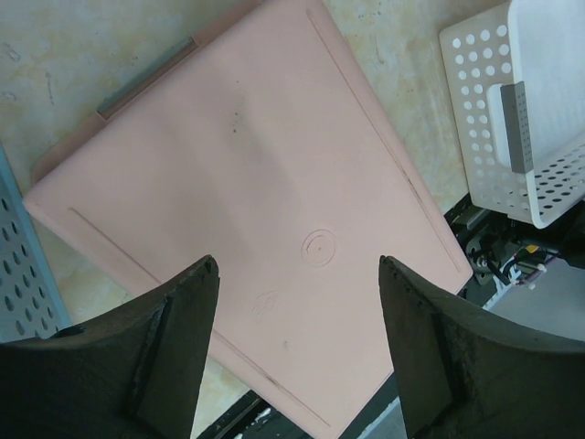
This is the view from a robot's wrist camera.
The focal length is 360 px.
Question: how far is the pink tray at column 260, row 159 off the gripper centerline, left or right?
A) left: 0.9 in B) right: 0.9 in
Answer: A)

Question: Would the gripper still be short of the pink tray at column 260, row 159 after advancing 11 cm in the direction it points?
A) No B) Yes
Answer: A)

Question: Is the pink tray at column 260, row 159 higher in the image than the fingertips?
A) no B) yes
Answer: B)

